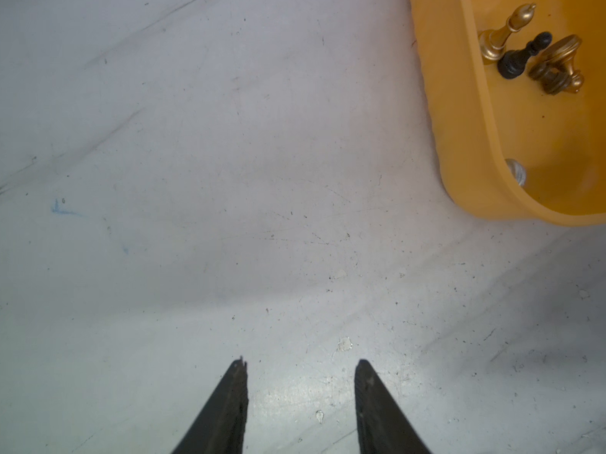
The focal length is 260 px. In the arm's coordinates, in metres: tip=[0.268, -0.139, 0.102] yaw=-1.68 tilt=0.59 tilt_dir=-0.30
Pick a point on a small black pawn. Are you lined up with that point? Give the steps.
Small black pawn: at (510, 66)
Spot straight below the gripper: (276, 315)
Gap right in the image ~ 0.184 m
Gap up in the image ~ 0.181 m
Image right, in the arm's axes = (cos(yaw), sin(yaw)) = (cos(-1.68), sin(-1.68)) = (-0.109, -0.994)
Image up, in the arm's axes = (-sin(yaw), cos(yaw)) = (0.994, -0.109)
Move = gap right * image right + gap up * image up = 0.184 * (-0.109, -0.994) + 0.181 * (0.994, -0.109) = (0.160, -0.203) m
Goal = tip + move = (0.268, -0.139) + (0.160, -0.203) = (0.428, -0.342) m
Length of the move = sqrt(0.160**2 + (-0.203)**2) = 0.258 m
Lined up (within 0.02 m)? 0.258 >= 0.02, so no
